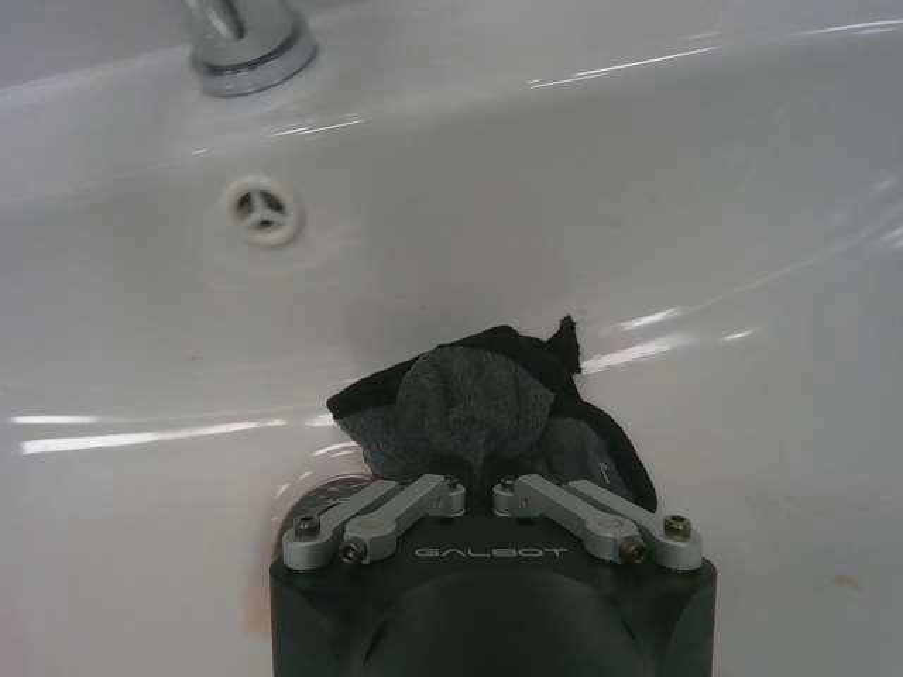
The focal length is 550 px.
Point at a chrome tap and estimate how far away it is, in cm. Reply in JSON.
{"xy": [249, 43], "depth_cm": 20.8}
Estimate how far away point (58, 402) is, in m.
0.254
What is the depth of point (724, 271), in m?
0.215
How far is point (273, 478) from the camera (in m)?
0.249
